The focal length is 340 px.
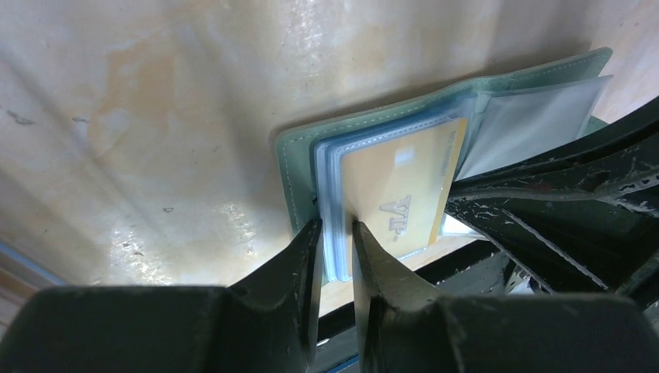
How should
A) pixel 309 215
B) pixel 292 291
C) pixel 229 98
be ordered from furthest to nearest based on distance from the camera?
1. pixel 309 215
2. pixel 229 98
3. pixel 292 291

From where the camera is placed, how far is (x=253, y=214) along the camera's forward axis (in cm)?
13.4

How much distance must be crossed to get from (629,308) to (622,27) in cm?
18.8

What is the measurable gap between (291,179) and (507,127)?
0.102 metres

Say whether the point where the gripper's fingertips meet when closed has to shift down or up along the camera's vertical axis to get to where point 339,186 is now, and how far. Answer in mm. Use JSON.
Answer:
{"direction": "up", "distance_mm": 19}

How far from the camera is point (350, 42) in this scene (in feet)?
0.341

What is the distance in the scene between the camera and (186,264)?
13.5 cm

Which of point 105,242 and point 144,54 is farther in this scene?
point 105,242

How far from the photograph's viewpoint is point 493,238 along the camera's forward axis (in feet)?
0.528

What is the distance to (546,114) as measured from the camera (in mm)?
153

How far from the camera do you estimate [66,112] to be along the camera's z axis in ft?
0.271

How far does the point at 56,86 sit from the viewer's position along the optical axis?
79 mm

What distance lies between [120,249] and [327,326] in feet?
0.545

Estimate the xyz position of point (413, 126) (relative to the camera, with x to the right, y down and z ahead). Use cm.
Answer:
(2.9, -2.2, 12.5)

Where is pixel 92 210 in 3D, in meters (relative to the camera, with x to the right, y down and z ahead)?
(-0.075, 0.007, 0.103)

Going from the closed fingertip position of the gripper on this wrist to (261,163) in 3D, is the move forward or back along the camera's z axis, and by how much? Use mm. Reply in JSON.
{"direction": "back", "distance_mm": 30}

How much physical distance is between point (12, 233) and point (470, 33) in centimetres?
16.1

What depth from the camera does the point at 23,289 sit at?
106 mm

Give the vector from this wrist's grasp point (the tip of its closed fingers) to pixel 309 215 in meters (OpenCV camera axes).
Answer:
(-0.011, -0.007, -0.007)

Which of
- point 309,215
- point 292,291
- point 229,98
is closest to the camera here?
point 292,291

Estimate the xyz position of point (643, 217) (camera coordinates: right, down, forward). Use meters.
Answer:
(0.101, 0.010, 0.109)

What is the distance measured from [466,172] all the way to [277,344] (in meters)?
0.133

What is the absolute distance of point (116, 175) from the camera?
0.099 metres

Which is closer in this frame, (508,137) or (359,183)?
(359,183)

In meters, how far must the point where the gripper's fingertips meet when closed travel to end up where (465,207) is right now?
0.066

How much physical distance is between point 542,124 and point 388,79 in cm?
8.9

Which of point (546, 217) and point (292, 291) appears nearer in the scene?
point (292, 291)
